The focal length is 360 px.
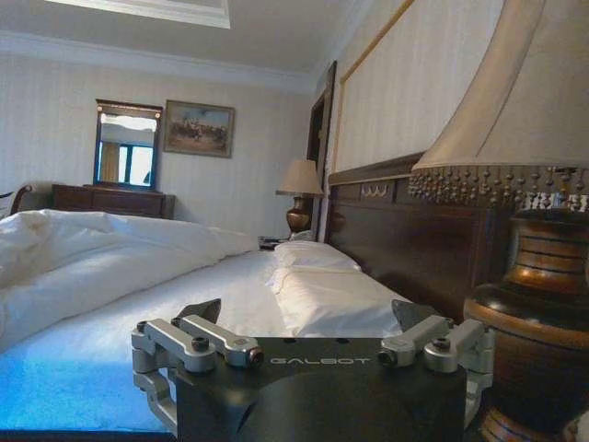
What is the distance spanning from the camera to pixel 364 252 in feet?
6.235

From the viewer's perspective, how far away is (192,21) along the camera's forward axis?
3.301m

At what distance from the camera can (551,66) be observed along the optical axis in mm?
425

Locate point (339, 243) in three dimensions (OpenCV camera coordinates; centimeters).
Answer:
(33.1, 13.4, 243.7)

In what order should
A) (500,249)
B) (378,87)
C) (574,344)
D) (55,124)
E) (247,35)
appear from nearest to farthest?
(574,344) < (500,249) < (378,87) < (247,35) < (55,124)

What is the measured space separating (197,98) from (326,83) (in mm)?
1589

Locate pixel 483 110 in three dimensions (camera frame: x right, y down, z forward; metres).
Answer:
(0.252, -0.148, 0.466)

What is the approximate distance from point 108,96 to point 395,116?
370.2 centimetres

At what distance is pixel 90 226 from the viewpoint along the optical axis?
129.0cm

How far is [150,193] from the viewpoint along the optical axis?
152.31 inches

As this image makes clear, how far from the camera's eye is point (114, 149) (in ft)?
13.809

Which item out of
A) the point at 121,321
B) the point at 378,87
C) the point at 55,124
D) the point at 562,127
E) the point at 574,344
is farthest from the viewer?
the point at 55,124

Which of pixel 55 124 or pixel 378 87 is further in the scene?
pixel 55 124

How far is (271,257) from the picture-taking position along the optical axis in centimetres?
237.8

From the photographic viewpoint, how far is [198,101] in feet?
14.090

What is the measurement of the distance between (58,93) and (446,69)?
172.72 inches

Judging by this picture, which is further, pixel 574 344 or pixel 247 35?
pixel 247 35

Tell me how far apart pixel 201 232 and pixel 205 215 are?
266.0cm

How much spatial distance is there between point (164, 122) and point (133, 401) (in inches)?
155.27

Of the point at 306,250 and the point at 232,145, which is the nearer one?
the point at 306,250

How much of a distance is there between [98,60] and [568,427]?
496.9cm

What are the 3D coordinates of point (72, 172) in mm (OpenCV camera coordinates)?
(-2549, -599, 4196)

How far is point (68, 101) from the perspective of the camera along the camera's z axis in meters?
4.135
